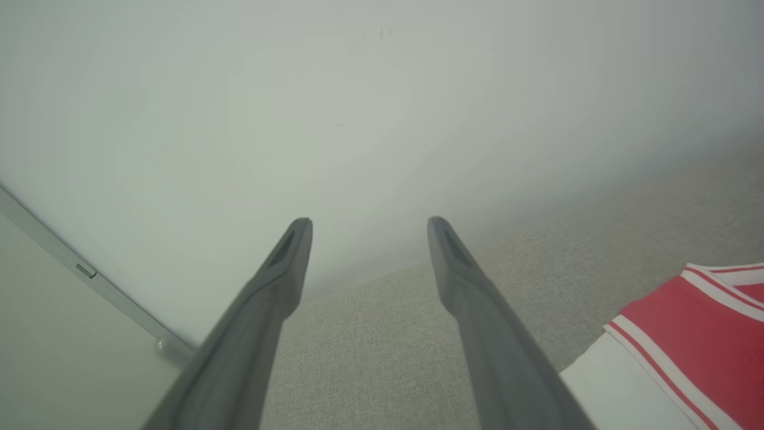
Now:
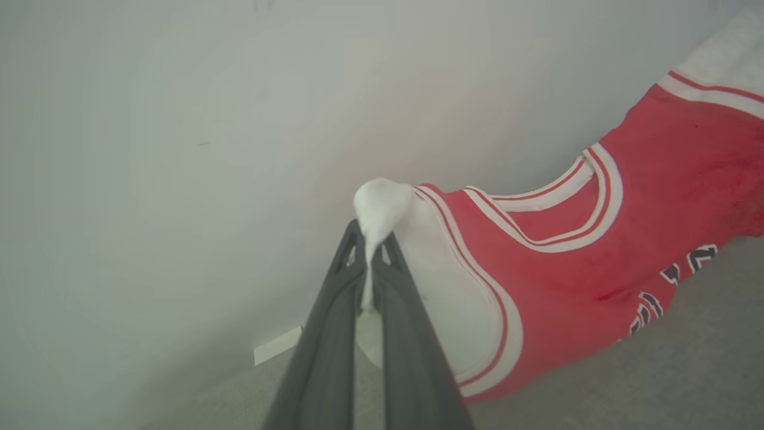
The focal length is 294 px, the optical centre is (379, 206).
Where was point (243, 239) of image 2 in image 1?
[342, 206]
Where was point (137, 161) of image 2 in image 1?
[282, 146]
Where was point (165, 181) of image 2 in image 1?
[296, 160]
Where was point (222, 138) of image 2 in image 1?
[333, 130]
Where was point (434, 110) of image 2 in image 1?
[487, 105]
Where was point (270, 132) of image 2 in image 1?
[365, 125]
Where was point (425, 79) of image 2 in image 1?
[478, 81]
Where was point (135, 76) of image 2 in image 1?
[286, 90]
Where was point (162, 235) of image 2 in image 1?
[290, 199]
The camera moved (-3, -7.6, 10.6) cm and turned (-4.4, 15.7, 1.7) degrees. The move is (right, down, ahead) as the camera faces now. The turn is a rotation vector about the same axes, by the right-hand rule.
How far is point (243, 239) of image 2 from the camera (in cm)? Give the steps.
Same point in image 1: (342, 206)
Lens distortion: small
Corrected for the turn = (342, 206) rotated by (4.4, -15.7, -1.7) degrees = (254, 185)
Disparity in y = 185 - 239 = -54 px
Pixels from centre = 185 - 206 = -21 px
Depth = (focal length · move down - pixels from centre · move ahead) / disparity = (294 · (-7.6) - (-21) · 10.6) / (-54) = (-2234.4 - (-222.6)) / (-54) = -2011.8 / (-54) = 37.3 cm
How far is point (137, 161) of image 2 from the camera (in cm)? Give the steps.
Same point in image 1: (282, 146)
Lens distortion: small
Corrected for the turn = (282, 146) rotated by (4.4, -15.7, -1.7) degrees = (175, 116)
Disparity in y = 116 - 161 = -45 px
Pixels from centre = 116 - 206 = -90 px
Depth = (focal length · move down - pixels from centre · move ahead) / disparity = (294 · (-7.6) - (-90) · 10.6) / (-45) = (-2234.4 - (-954)) / (-45) = -1280.4 / (-45) = 28.5 cm
